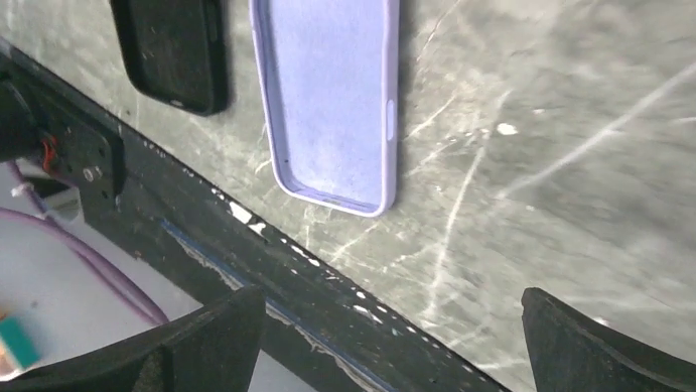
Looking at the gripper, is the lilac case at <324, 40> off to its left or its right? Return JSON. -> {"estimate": "left"}
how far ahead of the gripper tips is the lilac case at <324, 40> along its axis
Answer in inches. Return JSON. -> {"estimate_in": 5.1}
